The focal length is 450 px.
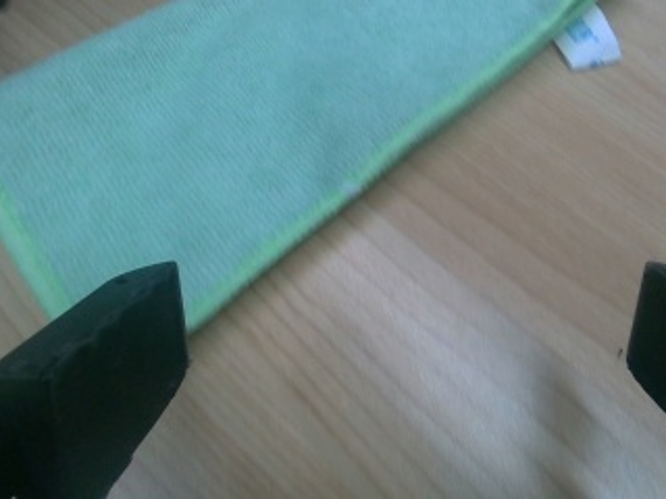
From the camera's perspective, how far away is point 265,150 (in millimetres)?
151

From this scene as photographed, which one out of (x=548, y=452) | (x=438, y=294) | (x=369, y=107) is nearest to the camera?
(x=548, y=452)

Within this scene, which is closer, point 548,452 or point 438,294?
point 548,452

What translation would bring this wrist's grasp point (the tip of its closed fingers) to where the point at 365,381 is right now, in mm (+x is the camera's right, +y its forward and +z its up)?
(-8, 7, -28)

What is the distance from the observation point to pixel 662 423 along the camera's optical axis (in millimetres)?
105

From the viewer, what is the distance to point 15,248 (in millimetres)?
147

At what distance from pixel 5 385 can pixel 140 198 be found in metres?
0.10

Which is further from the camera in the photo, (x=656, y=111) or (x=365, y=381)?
(x=656, y=111)

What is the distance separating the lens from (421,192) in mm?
145

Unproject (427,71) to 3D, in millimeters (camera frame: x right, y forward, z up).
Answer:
(33, 153, 61)

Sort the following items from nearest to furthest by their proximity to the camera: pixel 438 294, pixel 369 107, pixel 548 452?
pixel 548 452 < pixel 438 294 < pixel 369 107

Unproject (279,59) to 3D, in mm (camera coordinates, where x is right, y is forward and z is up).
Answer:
(-19, 168, 70)

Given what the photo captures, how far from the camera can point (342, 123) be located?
0.15m

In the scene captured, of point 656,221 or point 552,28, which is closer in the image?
point 656,221

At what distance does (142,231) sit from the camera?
14.3 centimetres

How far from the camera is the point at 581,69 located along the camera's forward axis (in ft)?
0.53

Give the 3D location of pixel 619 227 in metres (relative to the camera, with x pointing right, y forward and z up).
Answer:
(0.087, 0.131, 0.007)

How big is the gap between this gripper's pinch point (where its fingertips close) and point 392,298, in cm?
1.9

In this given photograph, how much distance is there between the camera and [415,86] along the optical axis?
0.15m

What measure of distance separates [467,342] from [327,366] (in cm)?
3.8

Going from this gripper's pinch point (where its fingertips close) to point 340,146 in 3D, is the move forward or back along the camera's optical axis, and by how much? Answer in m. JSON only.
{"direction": "forward", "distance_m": 0.032}

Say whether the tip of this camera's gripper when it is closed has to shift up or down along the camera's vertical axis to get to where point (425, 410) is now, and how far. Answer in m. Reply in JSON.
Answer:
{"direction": "down", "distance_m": 0.034}

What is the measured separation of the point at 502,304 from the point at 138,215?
114 mm

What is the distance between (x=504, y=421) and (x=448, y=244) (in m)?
0.05

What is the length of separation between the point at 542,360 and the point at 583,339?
0.043ft

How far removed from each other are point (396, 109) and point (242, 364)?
0.09m

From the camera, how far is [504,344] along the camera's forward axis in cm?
11.8
